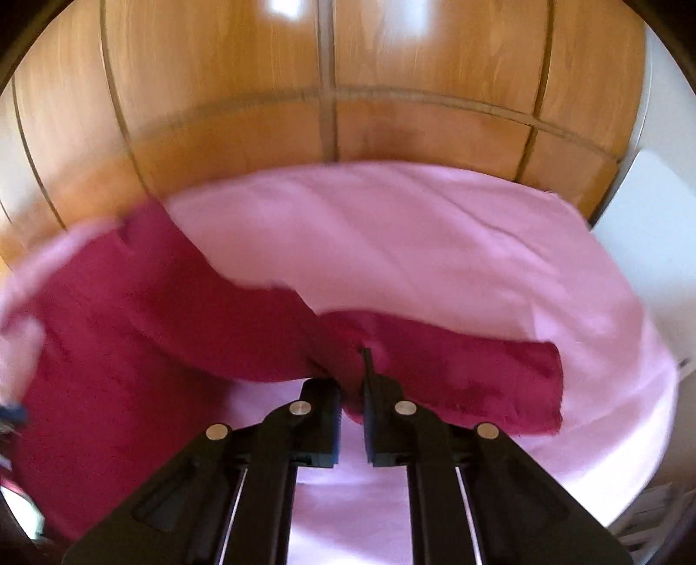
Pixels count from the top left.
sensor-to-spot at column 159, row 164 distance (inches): 13.7
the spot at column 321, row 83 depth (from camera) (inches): 11.7
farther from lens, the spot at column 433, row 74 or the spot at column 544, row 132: spot at column 544, row 132
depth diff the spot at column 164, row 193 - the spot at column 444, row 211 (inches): 2.2
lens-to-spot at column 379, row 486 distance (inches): 6.1
